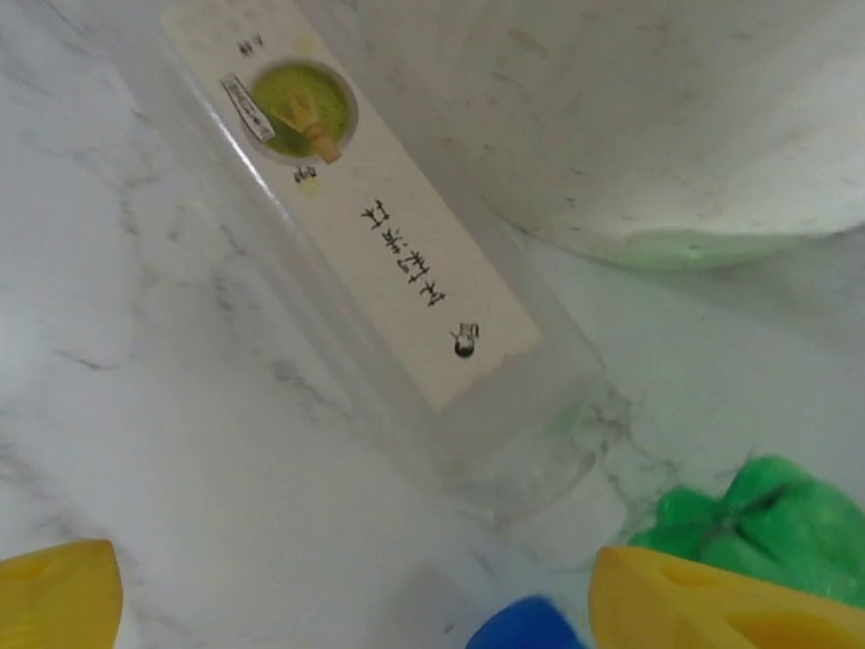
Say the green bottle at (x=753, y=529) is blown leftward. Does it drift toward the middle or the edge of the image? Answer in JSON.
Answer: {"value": "the middle"}
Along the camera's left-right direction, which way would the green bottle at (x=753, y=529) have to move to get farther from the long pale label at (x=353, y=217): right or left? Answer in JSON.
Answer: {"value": "right"}
